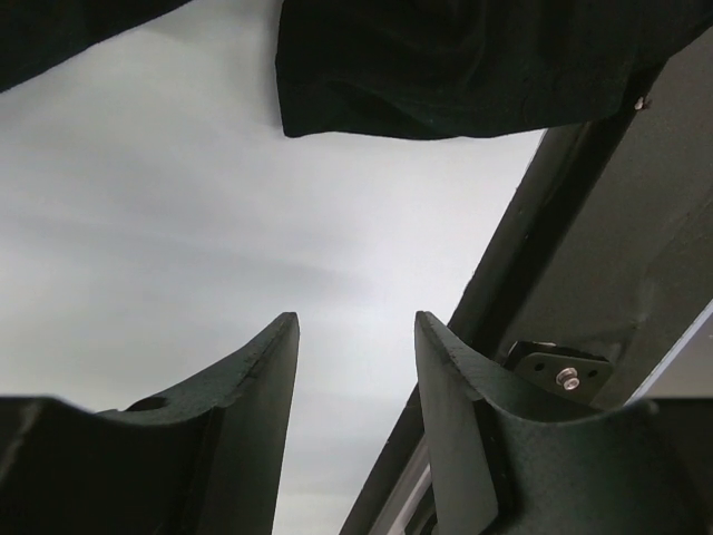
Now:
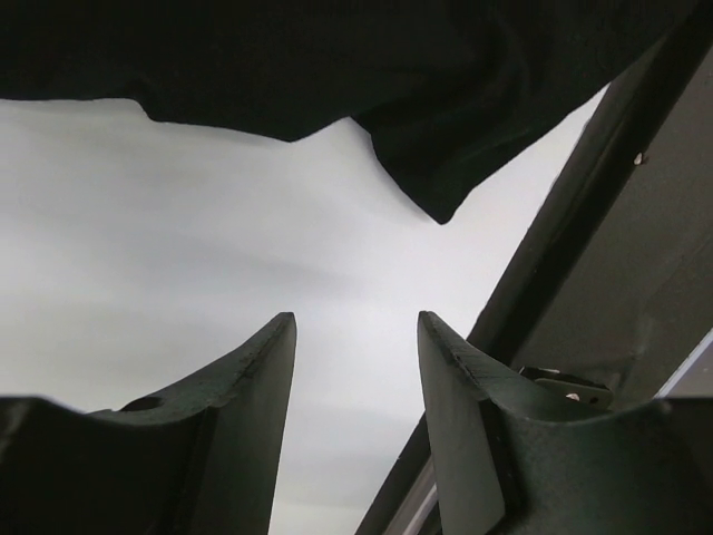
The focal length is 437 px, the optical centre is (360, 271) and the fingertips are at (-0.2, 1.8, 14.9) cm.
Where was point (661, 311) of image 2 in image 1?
[664, 275]
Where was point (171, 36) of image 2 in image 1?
out of view
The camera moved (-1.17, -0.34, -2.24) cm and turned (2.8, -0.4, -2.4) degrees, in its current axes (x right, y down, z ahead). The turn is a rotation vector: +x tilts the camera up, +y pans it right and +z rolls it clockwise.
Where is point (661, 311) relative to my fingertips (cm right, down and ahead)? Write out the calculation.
Same point in image 1: (664, 275)
Lens distortion: small
Corrected for the turn = (664, 275) rotated by (-2.8, 0.4, 2.4) degrees = (668, 309)
Shift in x = 668 - 661 = 7 px, too small to triangulate
Depth by eye: about 26.5 cm
Right of the camera: about 18.5 cm
Down from the camera: about 2.5 cm
Offset = (right, down, depth) - fingertips = (18.5, 2.5, 26.5) - (-0.2, 1.8, 14.9) = (18.7, 0.7, 11.6) cm
Would closing now pinch that exact spot? no
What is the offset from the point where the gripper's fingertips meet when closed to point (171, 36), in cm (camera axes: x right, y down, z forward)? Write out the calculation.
Same point in image 1: out of view, so can't triangulate
Depth by eye: about 15.2 cm
Right of the camera: about -6.7 cm
Down from the camera: about -8.3 cm
Offset = (right, down, depth) - fingertips = (-6.7, -8.3, 15.2) - (-0.2, 1.8, 14.9) = (-6.5, -10.1, 0.3) cm
Would closing now pinch that exact spot? no
